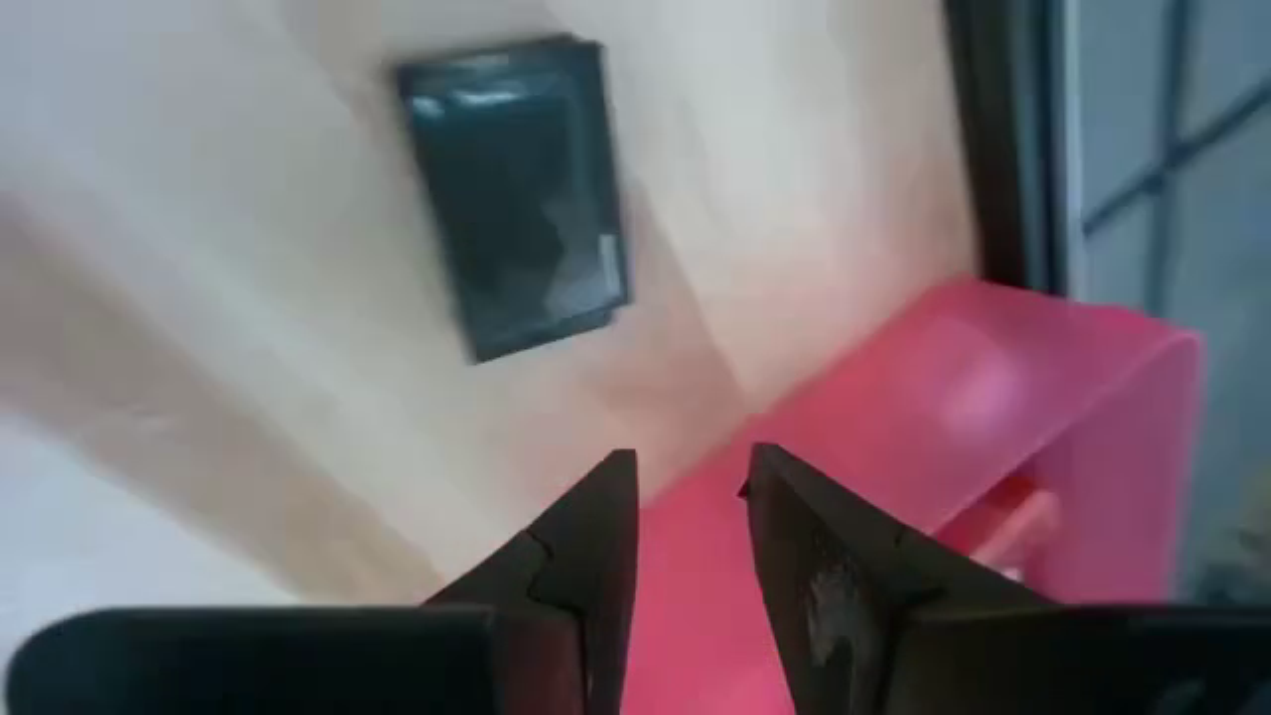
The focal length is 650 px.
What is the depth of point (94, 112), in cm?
11.0
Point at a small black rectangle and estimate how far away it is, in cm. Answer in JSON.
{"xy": [505, 102], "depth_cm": 12.3}
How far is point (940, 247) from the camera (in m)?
0.210
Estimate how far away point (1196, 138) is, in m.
0.237
